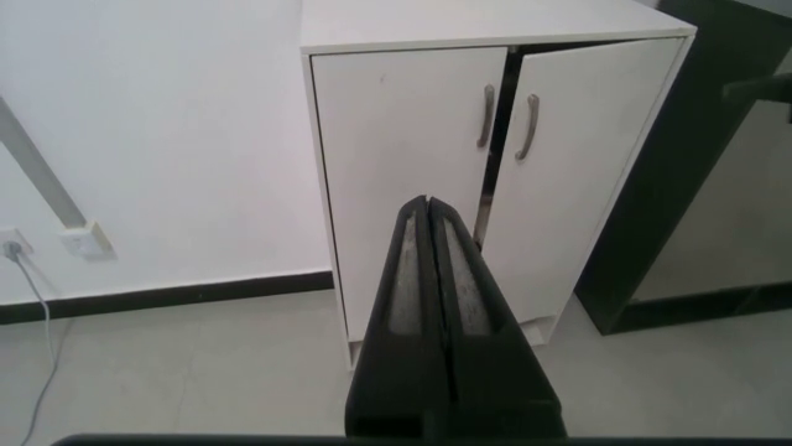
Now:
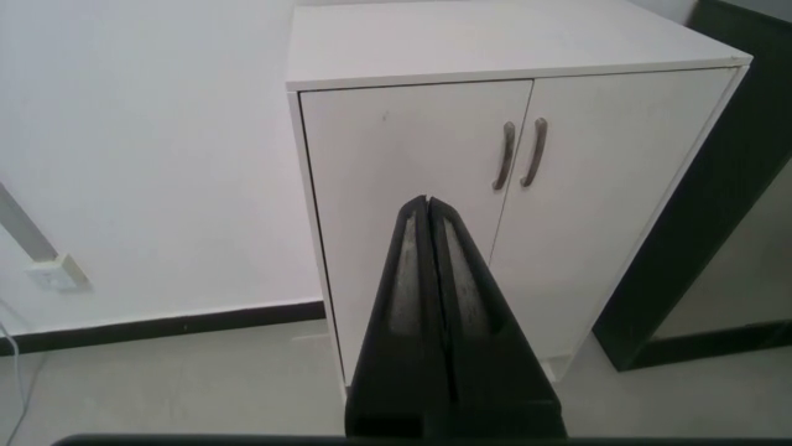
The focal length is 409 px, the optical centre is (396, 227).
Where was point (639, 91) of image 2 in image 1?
[601, 58]
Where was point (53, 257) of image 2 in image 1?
[83, 223]
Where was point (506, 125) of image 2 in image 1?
[486, 88]
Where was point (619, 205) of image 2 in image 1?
[591, 164]
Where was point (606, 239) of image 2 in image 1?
[582, 198]
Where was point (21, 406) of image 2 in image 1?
[53, 365]
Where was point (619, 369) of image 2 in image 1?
[602, 333]
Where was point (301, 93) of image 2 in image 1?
[312, 57]
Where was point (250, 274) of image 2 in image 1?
[261, 243]
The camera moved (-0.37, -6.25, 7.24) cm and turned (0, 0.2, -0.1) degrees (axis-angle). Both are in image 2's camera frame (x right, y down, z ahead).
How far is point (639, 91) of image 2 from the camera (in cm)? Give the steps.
Match in image 1: (601, 58)
Lens distortion: small
With the camera's turn undone = (601, 58) rotated by (0, -0.2, 0.1) degrees = (600, 59)
Shift in x = 600 - 639 = -39 px
Pixels from centre = 600 - 396 = 204 px
Depth = (focal length * move right - pixels from centre * move ahead) / shift = (409 * (-0.37) - 204 * 7.24) / (-39) = (-151.33 - 1476.96) / (-39) = -1628.29 / (-39) = 41.8 cm
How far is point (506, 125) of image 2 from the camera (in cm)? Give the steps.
Match in image 1: (486, 88)
Lens distortion: small
With the camera's turn undone = (486, 88) rotated by (0, -0.2, 0.1) degrees = (485, 88)
Shift in y = 88 - 125 = -37 px
Pixels from centre = 88 - 227 = -139 px
Depth = (focal length * move down - pixels from centre * move ahead) / shift = (409 * (-6.25) - (-139) * 7.24) / (-37) = (-2556.25 - (-1006.36)) / (-37) = -1549.89 / (-37) = 41.9 cm
